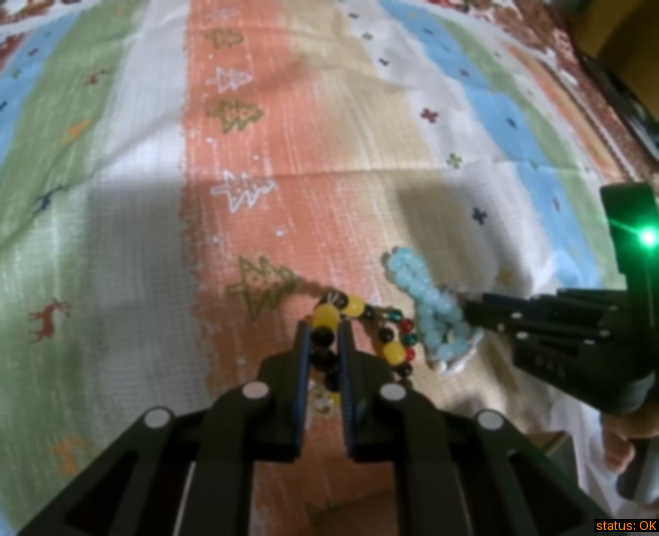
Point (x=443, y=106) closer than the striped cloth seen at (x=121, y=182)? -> Nope
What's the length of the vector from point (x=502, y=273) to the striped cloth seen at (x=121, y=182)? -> They're about 29.8 cm apart.
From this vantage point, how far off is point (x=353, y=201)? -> About 22.3 cm from the camera.
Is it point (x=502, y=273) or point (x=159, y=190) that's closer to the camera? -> Point (x=159, y=190).
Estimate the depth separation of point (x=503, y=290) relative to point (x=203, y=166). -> 3.2 cm more distance.
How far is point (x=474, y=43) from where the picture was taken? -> Its depth is about 44.8 cm.
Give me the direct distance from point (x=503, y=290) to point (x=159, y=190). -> I'd say 27.0 cm.
